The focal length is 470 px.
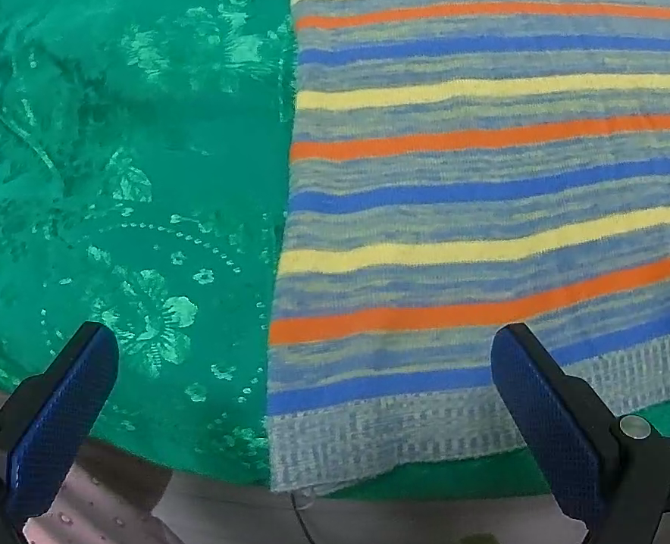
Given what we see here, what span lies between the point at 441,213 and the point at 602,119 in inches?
3.87

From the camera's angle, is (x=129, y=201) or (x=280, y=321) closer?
(x=280, y=321)

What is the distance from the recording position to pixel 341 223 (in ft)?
0.621

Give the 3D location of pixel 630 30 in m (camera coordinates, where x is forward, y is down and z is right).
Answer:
(0.203, -0.129, 0.174)

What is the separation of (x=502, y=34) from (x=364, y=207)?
0.404ft

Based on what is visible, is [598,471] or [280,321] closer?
[598,471]

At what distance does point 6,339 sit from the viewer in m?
0.184

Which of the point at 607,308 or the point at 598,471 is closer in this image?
the point at 598,471

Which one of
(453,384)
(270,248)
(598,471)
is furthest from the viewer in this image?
(270,248)

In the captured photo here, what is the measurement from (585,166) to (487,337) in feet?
0.297

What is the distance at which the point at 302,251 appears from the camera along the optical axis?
0.186 meters

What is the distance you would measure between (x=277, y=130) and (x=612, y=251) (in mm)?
162

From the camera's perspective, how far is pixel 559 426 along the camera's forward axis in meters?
0.082

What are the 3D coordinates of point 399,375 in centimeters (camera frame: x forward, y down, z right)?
(17.0, 3.9, 2.4)

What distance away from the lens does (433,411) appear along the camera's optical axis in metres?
0.165

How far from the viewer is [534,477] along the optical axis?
6.19 inches

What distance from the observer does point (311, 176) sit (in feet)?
0.645

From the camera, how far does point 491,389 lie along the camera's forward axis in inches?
6.50

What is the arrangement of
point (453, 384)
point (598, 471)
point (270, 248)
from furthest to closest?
point (270, 248) → point (453, 384) → point (598, 471)

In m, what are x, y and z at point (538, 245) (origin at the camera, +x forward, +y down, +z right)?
(0.179, -0.008, 0.083)

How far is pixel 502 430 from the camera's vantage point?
6.31 inches

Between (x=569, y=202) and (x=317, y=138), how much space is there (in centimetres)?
11.6

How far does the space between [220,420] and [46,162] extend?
174mm
